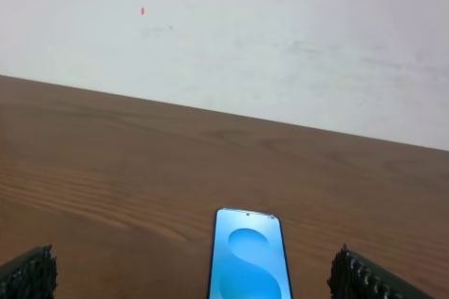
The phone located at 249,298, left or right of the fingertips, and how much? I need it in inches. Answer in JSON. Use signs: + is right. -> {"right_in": 1.8}
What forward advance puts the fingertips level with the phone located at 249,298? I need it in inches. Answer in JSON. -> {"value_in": 4.4}
